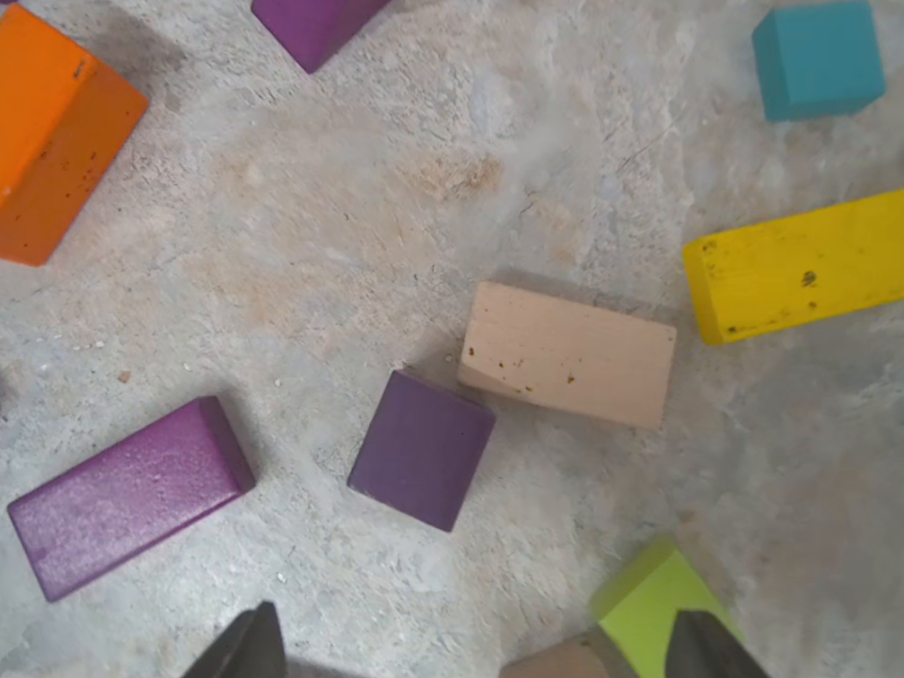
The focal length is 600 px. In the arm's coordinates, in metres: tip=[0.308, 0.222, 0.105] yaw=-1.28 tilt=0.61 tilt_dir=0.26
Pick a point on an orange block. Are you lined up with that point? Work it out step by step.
Orange block: pixel (29, 128)
Where the gripper would land if lowered vertically: (478, 504)
Offset right in the image ~ -0.120 m
Offset up in the image ~ 0.094 m
Image right, in the arm's axes = (cos(yaw), sin(yaw)) = (cos(-1.28), sin(-1.28)) = (0.287, -0.958)
Image up, in the arm's axes = (-sin(yaw), cos(yaw)) = (0.958, 0.287)
Move = offset right * image right + offset up * image up = -0.120 * (0.287, -0.958) + 0.094 * (0.958, 0.287) = (0.056, 0.142) m
Target = tip + move = (0.308, 0.222) + (0.056, 0.142) = (0.364, 0.364) m
Length of the move = sqrt(0.056**2 + 0.142**2) = 0.153 m
Lined up (within 0.02 m)? 0.153 >= 0.02, so no
